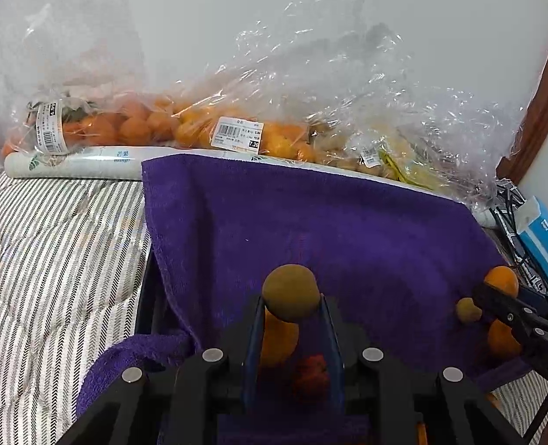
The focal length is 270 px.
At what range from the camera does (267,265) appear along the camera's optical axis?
191 mm

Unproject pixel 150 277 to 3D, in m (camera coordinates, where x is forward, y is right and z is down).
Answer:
(0.131, -0.066, 0.029)

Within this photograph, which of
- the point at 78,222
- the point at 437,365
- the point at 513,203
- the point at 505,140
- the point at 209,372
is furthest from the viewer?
the point at 505,140

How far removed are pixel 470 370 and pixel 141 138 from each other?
1.276ft

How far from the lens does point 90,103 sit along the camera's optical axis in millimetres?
241

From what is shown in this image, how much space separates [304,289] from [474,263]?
245 millimetres

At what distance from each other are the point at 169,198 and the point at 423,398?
0.177 m

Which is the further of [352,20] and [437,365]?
[352,20]

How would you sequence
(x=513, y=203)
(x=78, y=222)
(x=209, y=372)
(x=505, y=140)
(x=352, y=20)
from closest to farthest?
(x=209, y=372), (x=78, y=222), (x=352, y=20), (x=513, y=203), (x=505, y=140)

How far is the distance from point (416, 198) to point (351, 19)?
22.9 cm

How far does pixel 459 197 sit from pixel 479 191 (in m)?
0.030

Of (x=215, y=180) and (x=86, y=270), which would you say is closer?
(x=86, y=270)

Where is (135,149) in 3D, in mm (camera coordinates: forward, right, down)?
(222, -130, -69)

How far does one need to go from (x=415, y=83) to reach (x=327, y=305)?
1.115ft

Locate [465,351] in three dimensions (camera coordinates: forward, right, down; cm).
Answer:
(16.0, 15.6, 10.4)

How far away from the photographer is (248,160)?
9.10 inches

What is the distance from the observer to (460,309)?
0.180m

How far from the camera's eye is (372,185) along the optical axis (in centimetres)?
25.3

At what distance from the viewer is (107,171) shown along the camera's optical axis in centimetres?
22.0

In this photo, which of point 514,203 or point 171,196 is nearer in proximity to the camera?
point 171,196

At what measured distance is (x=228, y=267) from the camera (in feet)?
0.601

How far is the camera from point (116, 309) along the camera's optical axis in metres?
0.146

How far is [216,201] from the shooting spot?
0.217 m
